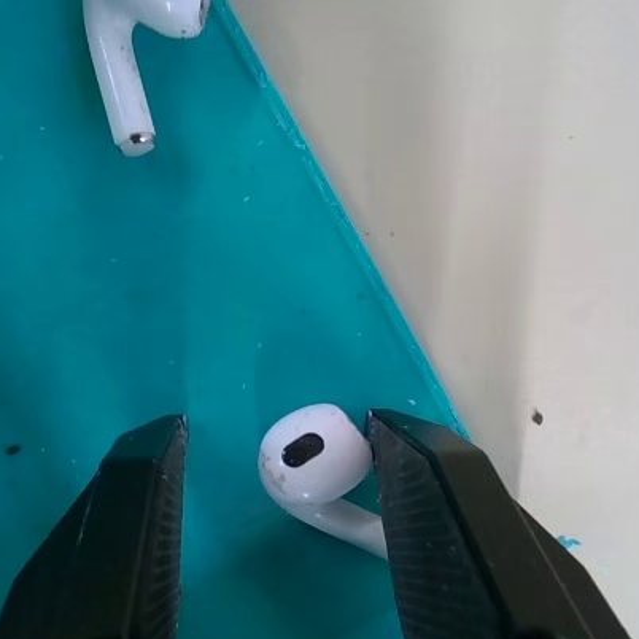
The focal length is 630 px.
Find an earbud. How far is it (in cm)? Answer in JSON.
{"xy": [315, 455], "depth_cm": 9.5}
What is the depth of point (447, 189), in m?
0.113
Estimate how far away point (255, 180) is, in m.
0.109
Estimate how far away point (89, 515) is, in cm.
7.0
